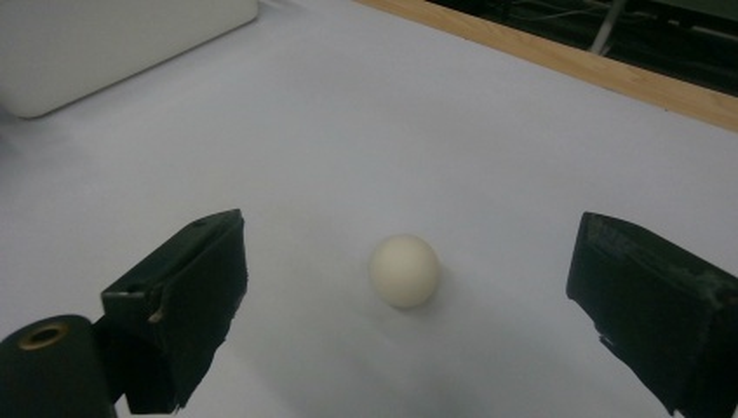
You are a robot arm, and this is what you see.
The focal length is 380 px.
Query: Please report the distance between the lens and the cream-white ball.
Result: About 19.7 cm
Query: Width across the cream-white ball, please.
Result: About 3.8 cm
